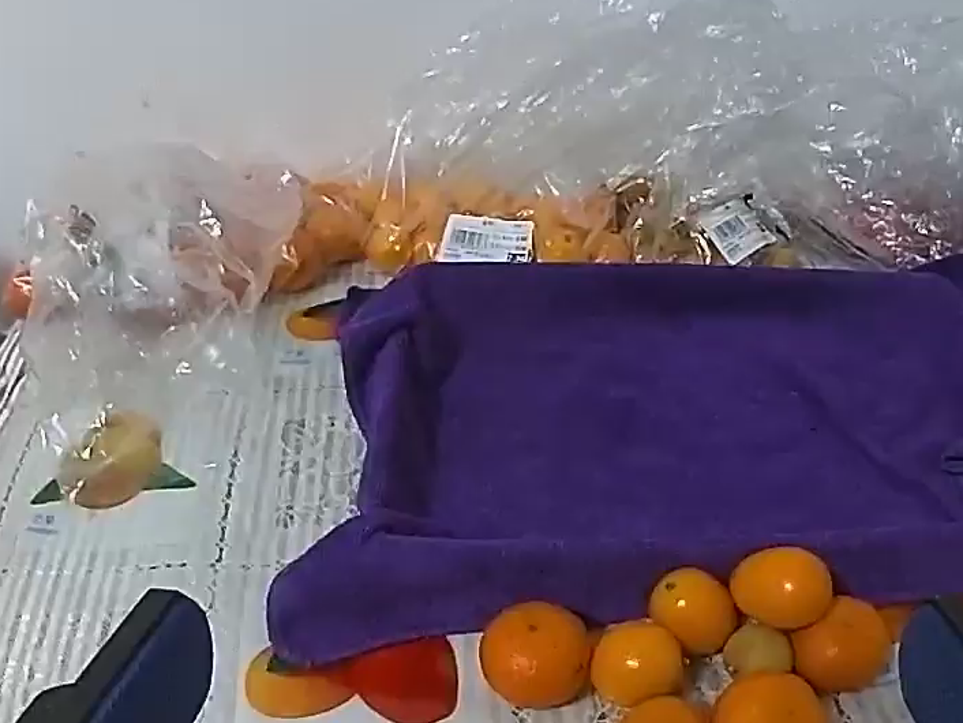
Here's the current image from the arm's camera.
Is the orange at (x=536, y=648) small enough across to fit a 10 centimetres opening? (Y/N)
Y.
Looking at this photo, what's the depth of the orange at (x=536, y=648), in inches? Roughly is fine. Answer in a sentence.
From the lens, the orange at (x=536, y=648) is about 11 inches away.
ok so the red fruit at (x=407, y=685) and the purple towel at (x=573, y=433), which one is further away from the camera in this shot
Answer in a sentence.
Seen from the camera, of the red fruit at (x=407, y=685) and the purple towel at (x=573, y=433) the further one is the purple towel.
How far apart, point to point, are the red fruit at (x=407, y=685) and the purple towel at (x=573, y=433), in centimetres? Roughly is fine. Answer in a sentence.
The Euclidean distance from the red fruit at (x=407, y=685) to the purple towel at (x=573, y=433) measures 16 centimetres.
